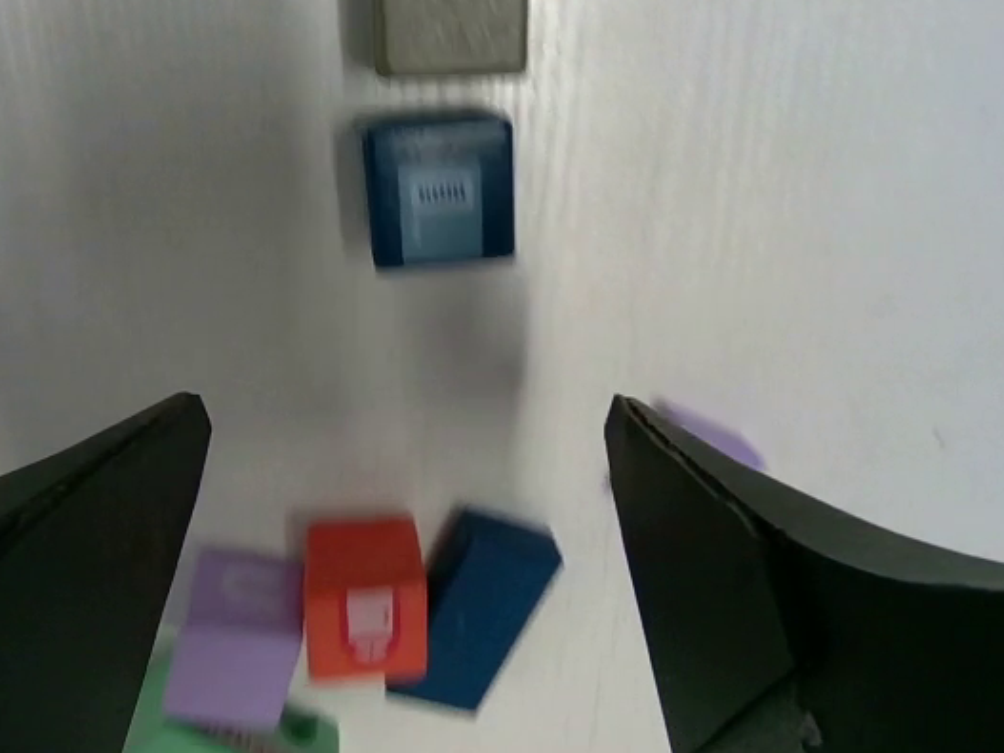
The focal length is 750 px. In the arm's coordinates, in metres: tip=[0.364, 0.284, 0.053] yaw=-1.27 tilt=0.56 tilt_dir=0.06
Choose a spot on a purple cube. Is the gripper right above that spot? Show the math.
Purple cube: at (239, 641)
Where the gripper would land: (387, 339)
Offset right in the image ≈ -0.040 m
Offset up in the image ≈ -0.068 m
Image right, in the arm's axes = (cos(yaw), sin(yaw)) = (cos(-1.27), sin(-1.27)) = (0.296, -0.955)
Image up, in the arm's axes = (-sin(yaw), cos(yaw)) = (0.955, 0.296)
Move = offset right × image right + offset up × image up = -0.040 × (0.296, -0.955) + (-0.068) × (0.955, 0.296) = (-0.077, 0.018) m
Target = tip + move = (0.364, 0.284) + (-0.077, 0.018) = (0.287, 0.302) m
Distance to move = √((-0.077)² + 0.018²) = 0.079 m
Lined up (within 0.02 m)? 0.079 ≥ 0.02, so no
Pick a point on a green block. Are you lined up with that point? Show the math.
Green block: at (162, 748)
Where the gripper would land: (387, 339)
Offset right in the image ≈ -0.062 m
Offset up in the image ≈ -0.100 m
Image right, in the arm's axes = (cos(yaw), sin(yaw)) = (cos(-1.27), sin(-1.27)) = (0.296, -0.955)
Image up, in the arm's axes = (-sin(yaw), cos(yaw)) = (0.955, 0.296)
Move = offset right × image right + offset up × image up = -0.062 × (0.296, -0.955) + (-0.100) × (0.955, 0.296) = (-0.114, 0.030) m
Target = tip + move = (0.364, 0.284) + (-0.114, 0.030) = (0.250, 0.314) m
Distance to move = √((-0.114)² + 0.030²) = 0.118 m
Lined up (within 0.02 m)? 0.118 ≥ 0.02, so no
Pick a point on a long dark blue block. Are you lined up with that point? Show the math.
Long dark blue block: at (494, 567)
Where the gripper would land: (387, 339)
Offset right in the image ≈ 0.027 m
Offset up in the image ≈ -0.063 m
Image right, in the arm's axes = (cos(yaw), sin(yaw)) = (cos(-1.27), sin(-1.27)) = (0.296, -0.955)
Image up, in the arm's axes = (-sin(yaw), cos(yaw)) = (0.955, 0.296)
Move = offset right × image right + offset up × image up = 0.027 × (0.296, -0.955) + (-0.063) × (0.955, 0.296) = (-0.052, -0.044) m
Target = tip + move = (0.364, 0.284) + (-0.052, -0.044) = (0.312, 0.240) m
Distance to move = √((-0.052)² + (-0.044)²) = 0.068 m
Lined up (within 0.02 m)? 0.068 ≥ 0.02, so no
